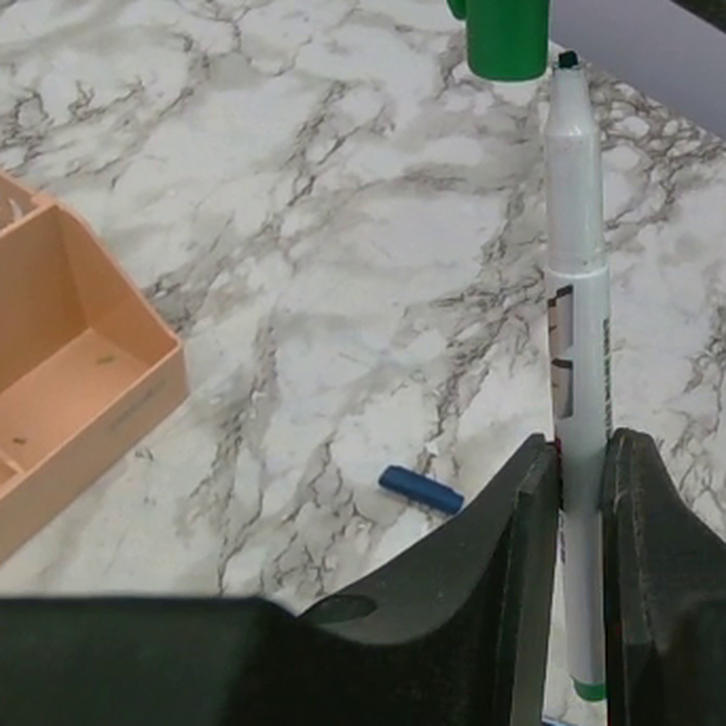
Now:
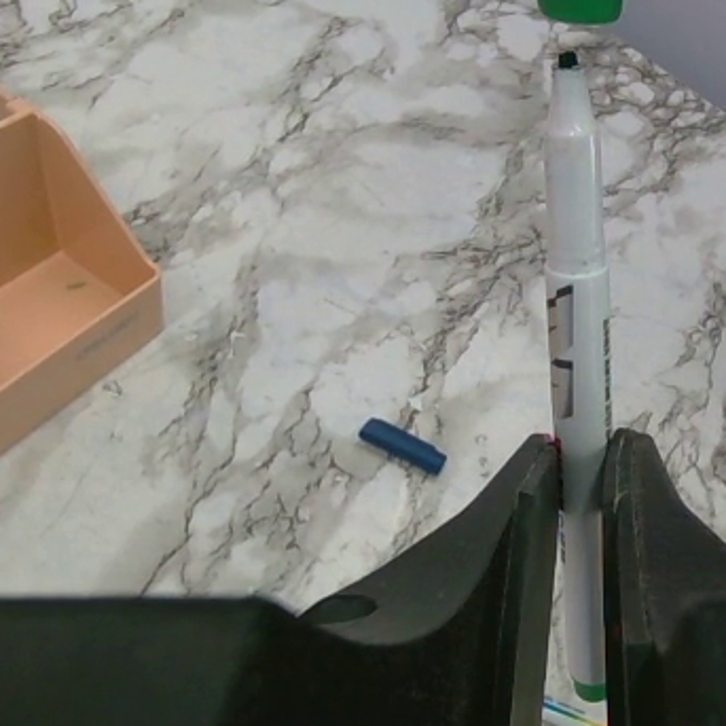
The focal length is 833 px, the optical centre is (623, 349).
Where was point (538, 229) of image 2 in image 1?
[542, 268]
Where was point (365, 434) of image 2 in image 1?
[384, 482]
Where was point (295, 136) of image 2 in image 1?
[303, 199]
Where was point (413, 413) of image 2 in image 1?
[430, 458]
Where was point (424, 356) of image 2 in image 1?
[438, 401]
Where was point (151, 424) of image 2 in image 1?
[182, 486]
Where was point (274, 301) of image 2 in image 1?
[291, 360]
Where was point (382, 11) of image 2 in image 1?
[380, 71]
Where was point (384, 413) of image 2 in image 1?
[402, 460]
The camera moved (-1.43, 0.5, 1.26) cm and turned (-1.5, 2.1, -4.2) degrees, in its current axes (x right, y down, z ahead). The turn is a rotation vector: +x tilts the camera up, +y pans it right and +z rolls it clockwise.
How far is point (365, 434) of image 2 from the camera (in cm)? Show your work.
In image 1: (384, 482)
Lens distortion: small
Corrected for the turn = (384, 482) rotated by (1.5, -2.1, 4.2) degrees = (343, 442)
Shift in x = 343 − 365 = -22 px
Pixels from centre = 343 − 623 = -280 px
Depth = (focal length × move right − pixels from centre × move ahead) / shift = (833 × (-1.43) − (-280) × 1.26) / (-22) = (-1191.19 − (-352.8)) / (-22) = -838.39 / (-22) = 38.1 cm
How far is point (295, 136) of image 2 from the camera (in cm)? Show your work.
In image 1: (303, 199)
Lens distortion: small
Corrected for the turn = (303, 199) rotated by (1.5, -2.1, 4.2) degrees = (279, 149)
Shift in x = 279 − 295 = -16 px
Pixels from centre = 279 − 623 = -344 px
Depth = (focal length × move right − pixels from centre × move ahead) / shift = (833 × (-1.43) − (-344) × 1.26) / (-16) = (-1191.19 − (-433.44)) / (-16) = -757.75 / (-16) = 47.4 cm
